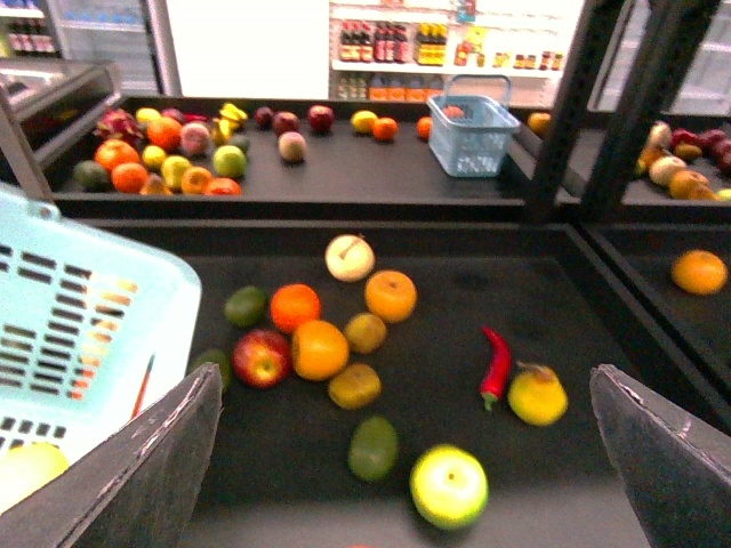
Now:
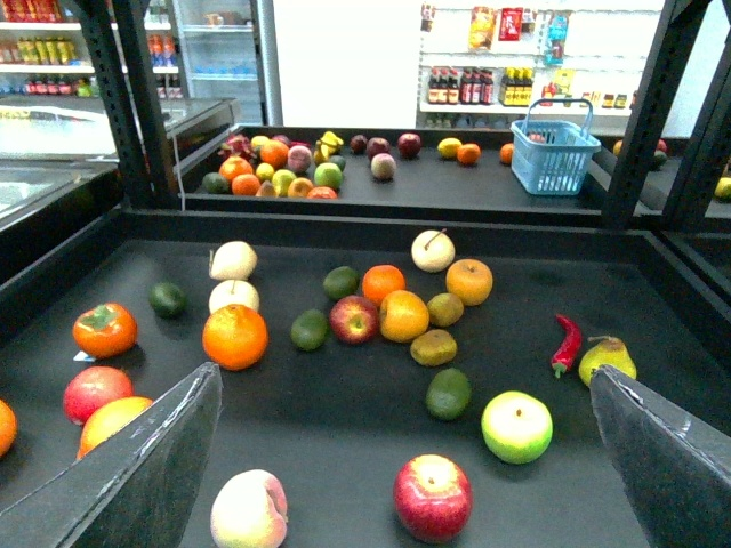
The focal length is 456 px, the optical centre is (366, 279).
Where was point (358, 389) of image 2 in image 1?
[270, 449]
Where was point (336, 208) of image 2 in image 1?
[238, 207]
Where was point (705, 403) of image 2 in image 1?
hidden
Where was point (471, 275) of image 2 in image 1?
[392, 292]
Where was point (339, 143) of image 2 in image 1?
[242, 117]
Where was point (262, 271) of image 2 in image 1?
hidden
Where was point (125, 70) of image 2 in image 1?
out of view
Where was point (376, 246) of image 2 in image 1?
[287, 250]
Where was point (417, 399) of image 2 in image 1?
[339, 454]
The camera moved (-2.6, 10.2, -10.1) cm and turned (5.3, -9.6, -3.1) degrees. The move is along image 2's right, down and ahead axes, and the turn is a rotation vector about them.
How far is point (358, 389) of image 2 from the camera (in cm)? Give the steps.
In image 1: (270, 449)
Lens distortion: small
Corrected for the turn = (270, 449) rotated by (-5.3, 9.6, 3.1) degrees = (335, 491)
Parallax in y = 491 − 389 = 102 px
Pixels from centre = 491 − 279 = 212 px
Depth = (focal length × move down − pixels from centre × move ahead) ÷ parallax = (456 × 10.2 − 212 × (-10.1)) ÷ 102 = (4651.2 − (-2141.2)) ÷ 102 = 6792.4 ÷ 102 = 66.6 cm
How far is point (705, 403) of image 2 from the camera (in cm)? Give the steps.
In image 1: hidden, so can't triangulate
Estimated depth ≈ 64.9 cm
